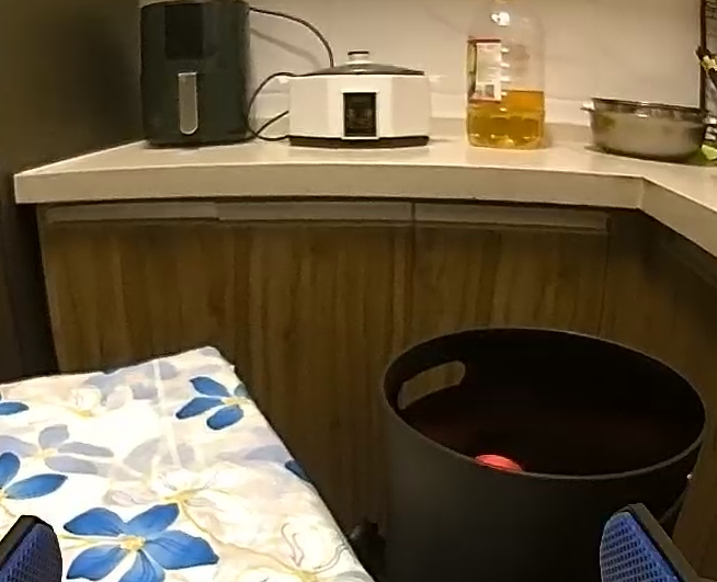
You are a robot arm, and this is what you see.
Along the camera's viewing axis, the spot at column 140, row 138 is 148.2 cm out.
The picture puts the spot at column 395, row 122 at a depth of 117.6 cm.
The depth of the spot at column 46, row 386 is 60.9 cm.
The nearer to the camera, of the spot at column 554, row 216 and the spot at column 285, row 563, is the spot at column 285, row 563.
The scene depth at the spot at column 524, row 415 is 55.0 cm.
The spot at column 280, row 144 has a depth from the camera of 121.8 cm.
